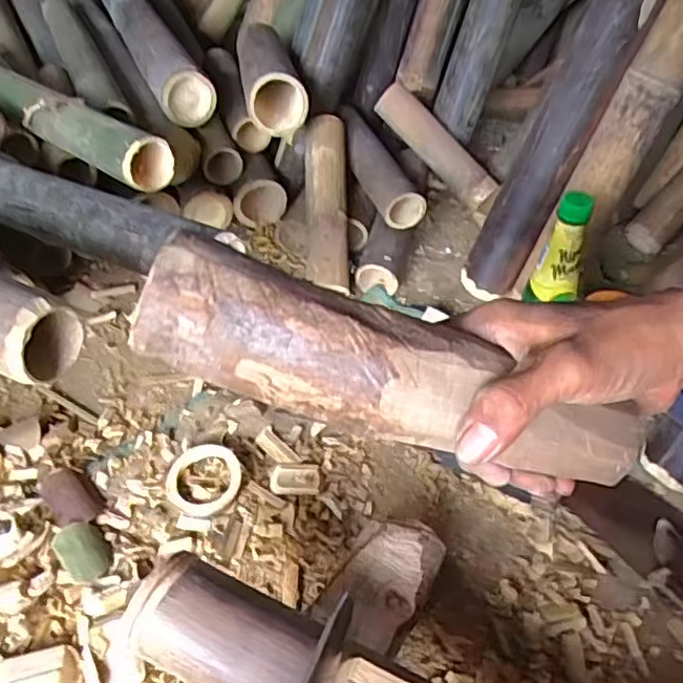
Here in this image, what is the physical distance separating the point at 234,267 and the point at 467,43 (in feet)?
2.448

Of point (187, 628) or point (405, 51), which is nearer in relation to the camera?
point (187, 628)

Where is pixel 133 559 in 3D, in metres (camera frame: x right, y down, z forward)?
(-0.186, 0.195, 0.576)

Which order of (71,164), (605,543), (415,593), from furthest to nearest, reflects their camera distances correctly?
1. (71,164)
2. (605,543)
3. (415,593)

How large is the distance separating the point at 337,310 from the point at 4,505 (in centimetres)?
46.8

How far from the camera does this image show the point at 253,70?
33.08 inches

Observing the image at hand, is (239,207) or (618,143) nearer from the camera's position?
(618,143)

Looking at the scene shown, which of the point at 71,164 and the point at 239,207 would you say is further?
the point at 239,207

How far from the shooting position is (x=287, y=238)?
887mm

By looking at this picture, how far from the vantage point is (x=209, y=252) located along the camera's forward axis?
305 mm

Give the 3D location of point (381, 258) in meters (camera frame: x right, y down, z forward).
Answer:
(0.049, -0.103, 0.800)

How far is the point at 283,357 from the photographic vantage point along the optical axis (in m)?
0.301

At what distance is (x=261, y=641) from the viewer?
16.49 inches

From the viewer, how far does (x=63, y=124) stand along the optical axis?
28.11 inches

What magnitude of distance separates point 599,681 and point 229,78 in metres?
0.938

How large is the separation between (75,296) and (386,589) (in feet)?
1.787

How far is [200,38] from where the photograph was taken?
48.21 inches

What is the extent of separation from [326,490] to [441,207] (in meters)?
0.529

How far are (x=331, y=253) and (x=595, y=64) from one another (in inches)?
13.94

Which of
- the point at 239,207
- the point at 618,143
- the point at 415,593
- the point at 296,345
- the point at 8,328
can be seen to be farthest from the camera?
the point at 239,207

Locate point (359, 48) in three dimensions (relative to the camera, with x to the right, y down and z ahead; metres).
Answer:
(0.026, -0.422, 0.929)

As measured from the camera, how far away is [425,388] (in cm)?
30.2

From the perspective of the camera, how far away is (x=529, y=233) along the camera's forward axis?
76.9cm
